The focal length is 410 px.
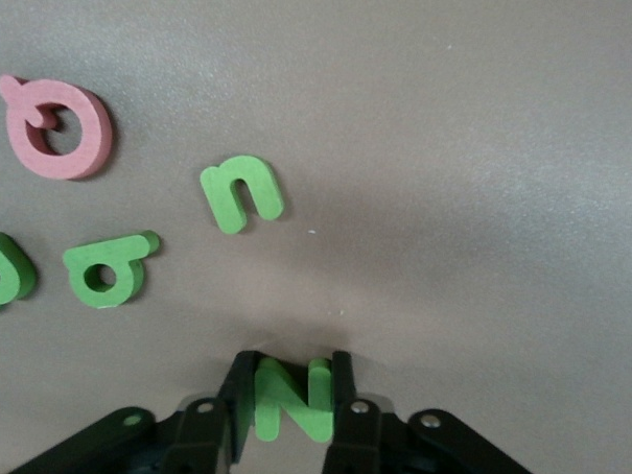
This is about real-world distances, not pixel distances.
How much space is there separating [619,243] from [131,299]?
184 millimetres

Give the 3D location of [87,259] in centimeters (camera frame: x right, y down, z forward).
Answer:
(-8.1, 0.8, 14.4)

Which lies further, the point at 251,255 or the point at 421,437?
the point at 251,255

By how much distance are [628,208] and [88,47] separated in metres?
0.20

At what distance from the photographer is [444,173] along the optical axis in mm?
143

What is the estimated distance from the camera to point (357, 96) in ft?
0.46

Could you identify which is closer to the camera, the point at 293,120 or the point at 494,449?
the point at 494,449

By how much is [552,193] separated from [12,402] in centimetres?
22.5

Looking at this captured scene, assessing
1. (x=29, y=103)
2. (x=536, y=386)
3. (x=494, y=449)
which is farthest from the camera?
(x=536, y=386)

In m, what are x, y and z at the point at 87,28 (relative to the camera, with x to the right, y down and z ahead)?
(-0.077, -0.070, 0.136)

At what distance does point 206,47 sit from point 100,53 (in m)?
0.04

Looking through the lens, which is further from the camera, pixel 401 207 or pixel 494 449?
pixel 401 207

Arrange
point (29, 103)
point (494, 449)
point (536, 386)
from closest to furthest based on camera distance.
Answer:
point (494, 449)
point (29, 103)
point (536, 386)

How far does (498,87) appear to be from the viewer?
0.451 ft

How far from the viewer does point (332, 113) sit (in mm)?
140

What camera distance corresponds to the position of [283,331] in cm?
15.6

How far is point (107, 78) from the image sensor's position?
13.9 centimetres

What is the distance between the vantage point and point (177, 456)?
0.09 m

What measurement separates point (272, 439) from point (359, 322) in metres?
0.06

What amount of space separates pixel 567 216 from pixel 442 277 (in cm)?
5.0

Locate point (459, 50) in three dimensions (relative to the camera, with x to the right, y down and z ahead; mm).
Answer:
(48, -63, 135)

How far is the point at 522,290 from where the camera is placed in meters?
0.15

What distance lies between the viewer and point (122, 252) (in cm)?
14.3
